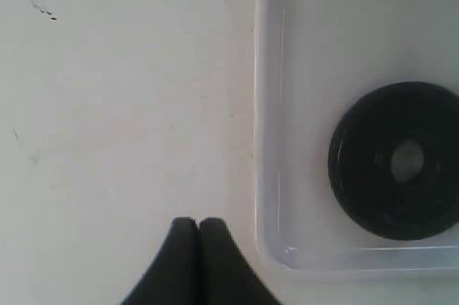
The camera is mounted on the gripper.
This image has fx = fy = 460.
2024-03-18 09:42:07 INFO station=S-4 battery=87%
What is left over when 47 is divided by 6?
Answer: The remainder is 5, since 6 times 7 is 42.
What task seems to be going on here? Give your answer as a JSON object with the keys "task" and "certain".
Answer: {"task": "picking up the black object from the tray or placing it there", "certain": false}
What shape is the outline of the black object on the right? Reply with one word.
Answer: Round
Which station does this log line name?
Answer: Station S-4
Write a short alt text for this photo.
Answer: A round black object sits in a pale plastic tray on a scuffed white surface, with a dark gripper at the bottom edge.
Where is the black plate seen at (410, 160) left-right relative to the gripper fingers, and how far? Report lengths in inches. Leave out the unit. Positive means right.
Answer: +4.9
